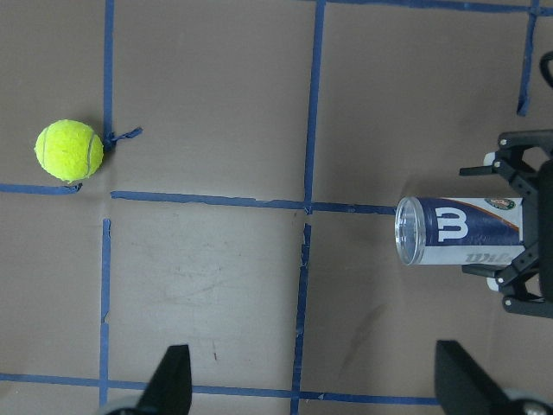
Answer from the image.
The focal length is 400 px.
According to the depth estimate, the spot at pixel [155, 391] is 11.5 centimeters from the camera.
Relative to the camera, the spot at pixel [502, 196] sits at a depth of 47.7 centimeters.
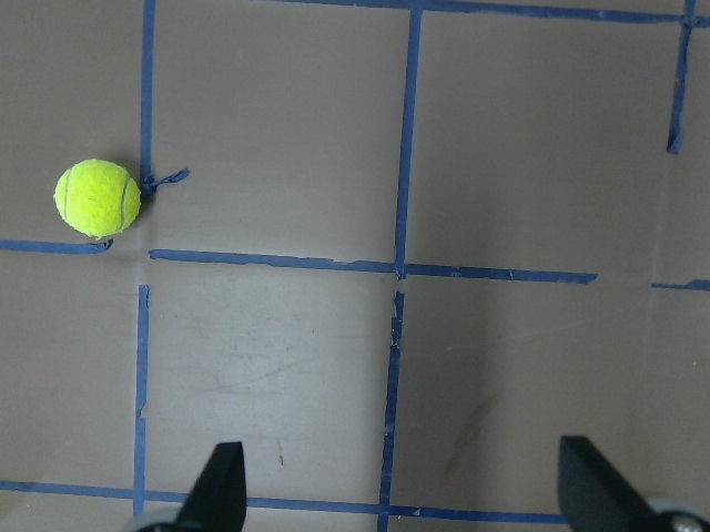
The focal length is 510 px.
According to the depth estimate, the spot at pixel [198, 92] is 46.6 centimeters from the camera.
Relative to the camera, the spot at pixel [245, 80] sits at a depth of 46.5 centimeters.
